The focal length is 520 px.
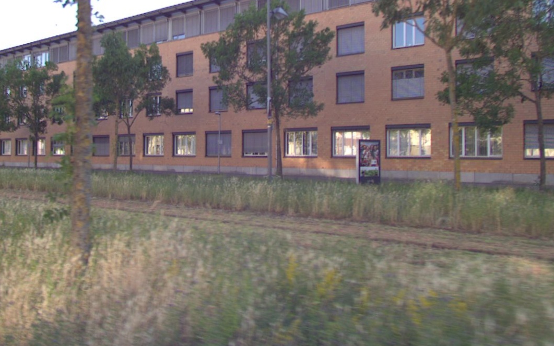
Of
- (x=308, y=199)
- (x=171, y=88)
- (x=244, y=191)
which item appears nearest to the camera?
(x=308, y=199)

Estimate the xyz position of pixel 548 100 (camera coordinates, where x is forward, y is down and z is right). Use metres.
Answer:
(25.64, -3.26, 12.21)

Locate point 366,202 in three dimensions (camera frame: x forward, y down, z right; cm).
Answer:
(1256, 66, 202)

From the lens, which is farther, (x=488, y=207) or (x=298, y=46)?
(x=298, y=46)

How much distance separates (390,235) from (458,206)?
260cm

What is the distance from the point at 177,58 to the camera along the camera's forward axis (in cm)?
4359

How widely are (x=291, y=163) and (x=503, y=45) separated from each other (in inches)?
718

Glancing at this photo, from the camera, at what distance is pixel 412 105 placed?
108ft

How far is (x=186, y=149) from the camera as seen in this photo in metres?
43.7

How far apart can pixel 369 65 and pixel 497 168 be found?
31.6 feet

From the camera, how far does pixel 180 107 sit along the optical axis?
43.8m

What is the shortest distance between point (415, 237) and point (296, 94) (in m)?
18.9

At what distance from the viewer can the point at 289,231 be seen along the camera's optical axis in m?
10.9

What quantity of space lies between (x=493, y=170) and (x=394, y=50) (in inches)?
359

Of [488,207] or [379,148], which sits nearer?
[488,207]

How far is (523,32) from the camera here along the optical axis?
22.6m

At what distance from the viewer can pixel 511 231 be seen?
10887 mm

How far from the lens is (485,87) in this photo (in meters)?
23.5

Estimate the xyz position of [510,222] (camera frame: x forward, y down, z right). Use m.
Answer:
(10.76, 0.88, 4.38)

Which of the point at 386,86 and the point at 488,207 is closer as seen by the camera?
the point at 488,207

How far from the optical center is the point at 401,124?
33361 millimetres

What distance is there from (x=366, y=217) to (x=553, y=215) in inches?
143

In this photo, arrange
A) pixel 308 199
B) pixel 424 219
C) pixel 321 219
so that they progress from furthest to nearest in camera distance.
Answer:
pixel 308 199, pixel 321 219, pixel 424 219
